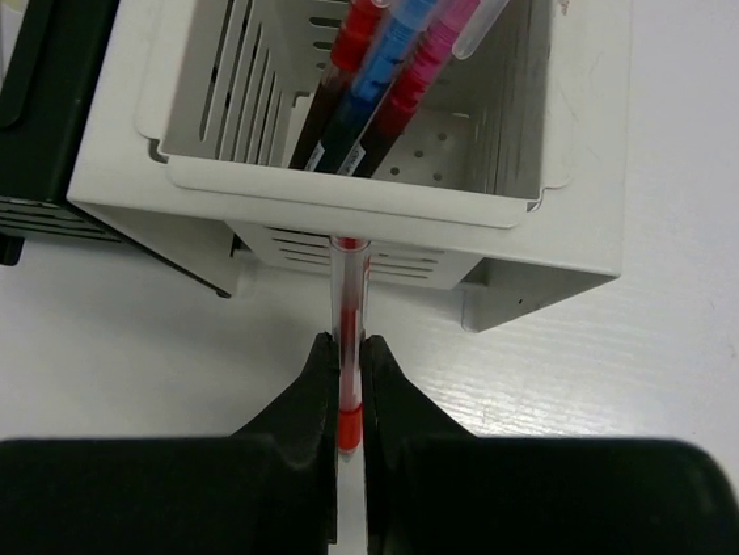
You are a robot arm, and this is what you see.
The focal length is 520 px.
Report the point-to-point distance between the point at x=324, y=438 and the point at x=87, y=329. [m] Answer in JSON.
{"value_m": 0.186}
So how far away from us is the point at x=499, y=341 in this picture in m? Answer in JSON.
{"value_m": 0.220}
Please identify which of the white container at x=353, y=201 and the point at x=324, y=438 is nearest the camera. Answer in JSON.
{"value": "point at x=324, y=438"}
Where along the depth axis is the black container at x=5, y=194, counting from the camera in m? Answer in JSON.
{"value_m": 0.099}
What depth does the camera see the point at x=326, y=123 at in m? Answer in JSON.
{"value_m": 0.136}
